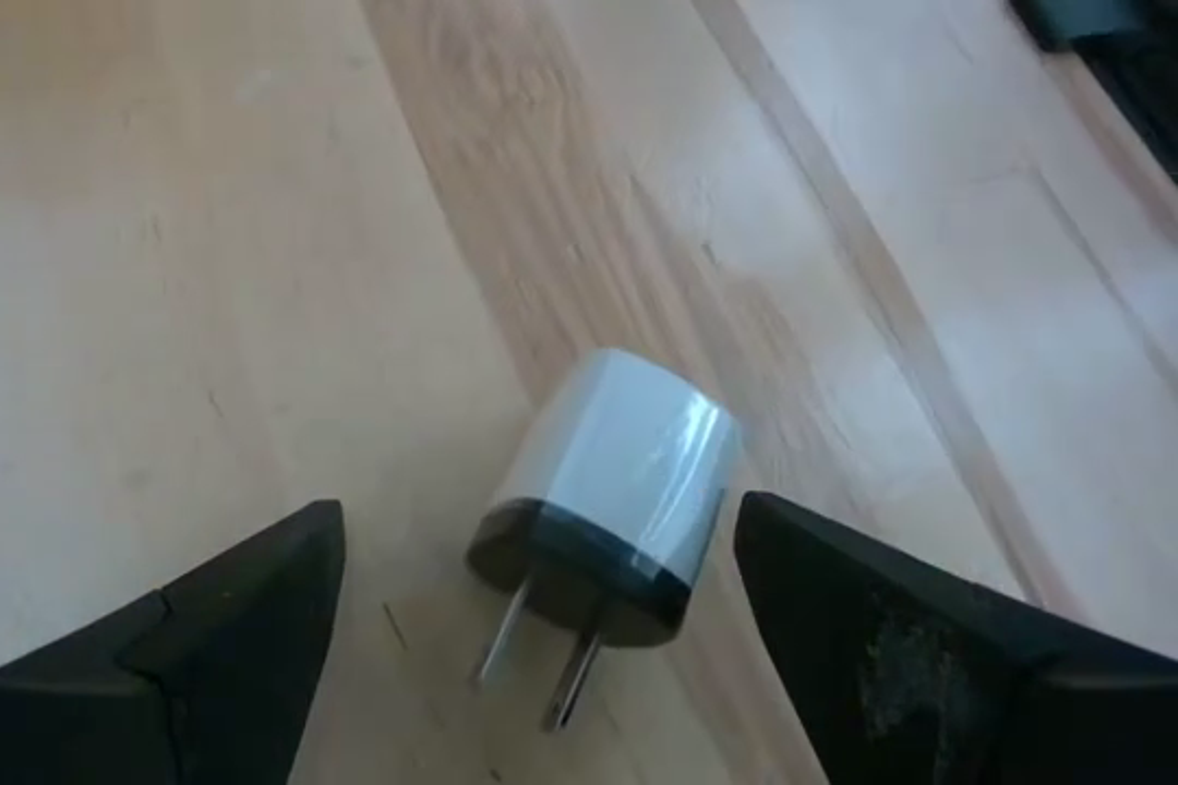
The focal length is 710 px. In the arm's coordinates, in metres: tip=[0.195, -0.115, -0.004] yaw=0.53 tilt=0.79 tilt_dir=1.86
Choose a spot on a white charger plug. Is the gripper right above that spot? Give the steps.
White charger plug: at (622, 491)
Spot straight below the gripper: (549, 522)
Error right in the picture ≈ 0.005 m
Error up in the picture ≈ 0.001 m
Picture right, in the arm's axes = (cos(yaw), sin(yaw)) = (cos(0.53), sin(0.53)) = (0.863, 0.506)
Picture up, in the arm's axes = (-sin(yaw), cos(yaw)) = (-0.506, 0.863)
Move = error right · picture right + error up · picture up = 0.005 · (0.863, 0.506) + 0.001 · (-0.506, 0.863) = (0.004, 0.003) m
Goal = tip + move = (0.195, -0.115) + (0.004, 0.003) = (0.199, -0.112) m
Length of the move = √(0.004² + 0.003²) = 0.005 m
Lined up (within 0.02 m)? 0.005 < 0.02, so yes
